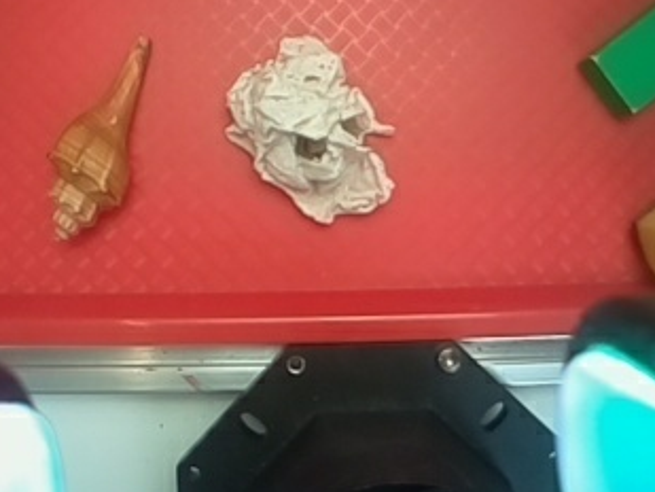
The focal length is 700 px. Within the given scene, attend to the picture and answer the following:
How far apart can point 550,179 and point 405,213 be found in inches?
2.43

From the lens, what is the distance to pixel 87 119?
0.893ft

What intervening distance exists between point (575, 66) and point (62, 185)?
0.709 feet

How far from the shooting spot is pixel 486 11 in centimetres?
28.4

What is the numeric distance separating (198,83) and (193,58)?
11mm

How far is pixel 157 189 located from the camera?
0.933ft

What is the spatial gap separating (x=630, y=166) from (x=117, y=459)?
0.247m

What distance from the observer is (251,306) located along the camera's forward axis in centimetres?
27.9

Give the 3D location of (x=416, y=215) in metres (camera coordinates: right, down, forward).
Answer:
(0.036, -0.012, 0.288)

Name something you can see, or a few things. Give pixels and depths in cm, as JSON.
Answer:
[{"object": "crumpled white paper ball", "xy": [306, 130], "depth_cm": 27.4}, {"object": "tan spiral seashell", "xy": [102, 149], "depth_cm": 26.9}]

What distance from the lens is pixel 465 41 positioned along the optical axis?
284 millimetres

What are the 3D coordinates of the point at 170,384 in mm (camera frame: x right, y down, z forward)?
(-66, 58, 299)

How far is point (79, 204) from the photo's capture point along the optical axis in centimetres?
27.1

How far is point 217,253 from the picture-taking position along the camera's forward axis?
0.286 metres

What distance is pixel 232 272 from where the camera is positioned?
287 millimetres
